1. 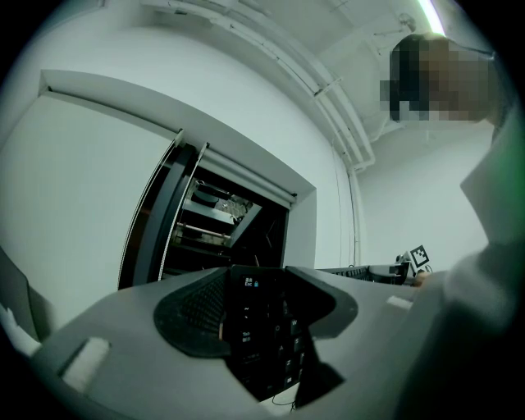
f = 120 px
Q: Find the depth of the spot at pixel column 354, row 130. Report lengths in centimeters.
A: The distance from the camera to the spot at pixel column 354, row 130 is 128.8 centimeters.
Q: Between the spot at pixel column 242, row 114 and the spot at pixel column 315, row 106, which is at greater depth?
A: Of the spot at pixel column 242, row 114 and the spot at pixel column 315, row 106, the one with the larger depth is the spot at pixel column 315, row 106.
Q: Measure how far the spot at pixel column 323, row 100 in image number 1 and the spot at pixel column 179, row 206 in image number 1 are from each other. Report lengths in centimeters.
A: A straight line from the spot at pixel column 323, row 100 in image number 1 to the spot at pixel column 179, row 206 in image number 1 would be 158.7 centimeters long.
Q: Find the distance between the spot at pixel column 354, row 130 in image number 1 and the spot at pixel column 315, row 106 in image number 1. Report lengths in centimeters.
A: The direct distance between the spot at pixel column 354, row 130 in image number 1 and the spot at pixel column 315, row 106 in image number 1 works out to 69.8 centimeters.
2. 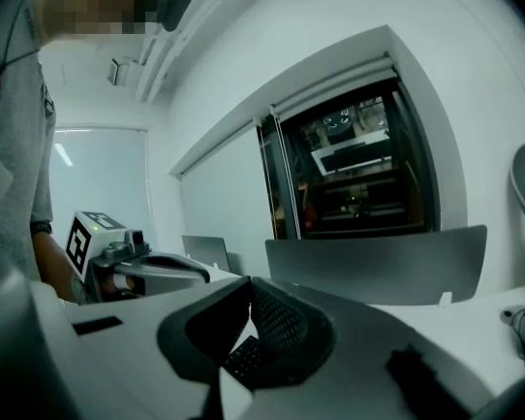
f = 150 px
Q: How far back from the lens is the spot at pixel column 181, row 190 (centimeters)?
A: Along the camera's viewing axis, the spot at pixel column 181, row 190 is 164.2 centimeters out.
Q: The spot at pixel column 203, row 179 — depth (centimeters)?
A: The spot at pixel column 203, row 179 appears at a camera distance of 129.9 centimeters.
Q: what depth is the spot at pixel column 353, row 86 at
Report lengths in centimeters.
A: From where the picture was taken, the spot at pixel column 353, row 86 is about 53.1 centimeters away.
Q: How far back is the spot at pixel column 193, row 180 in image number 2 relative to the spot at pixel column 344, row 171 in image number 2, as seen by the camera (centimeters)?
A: Taking the spot at pixel column 344, row 171 in image number 2 as the reference, the spot at pixel column 193, row 180 in image number 2 is farther away by 59.9 centimeters.
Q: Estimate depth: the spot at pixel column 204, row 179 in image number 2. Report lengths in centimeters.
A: The camera sees the spot at pixel column 204, row 179 in image number 2 at a depth of 129.3 centimeters.
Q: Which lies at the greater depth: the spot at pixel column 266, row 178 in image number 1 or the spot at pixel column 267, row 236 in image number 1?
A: Measured from the camera, the farther of the spot at pixel column 266, row 178 in image number 1 and the spot at pixel column 267, row 236 in image number 1 is the spot at pixel column 267, row 236 in image number 1.
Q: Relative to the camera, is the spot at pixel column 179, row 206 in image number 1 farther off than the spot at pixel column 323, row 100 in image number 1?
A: No.
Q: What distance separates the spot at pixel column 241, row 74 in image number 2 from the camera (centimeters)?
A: The distance between the lens and the spot at pixel column 241, row 74 in image number 2 is 69.3 centimeters.
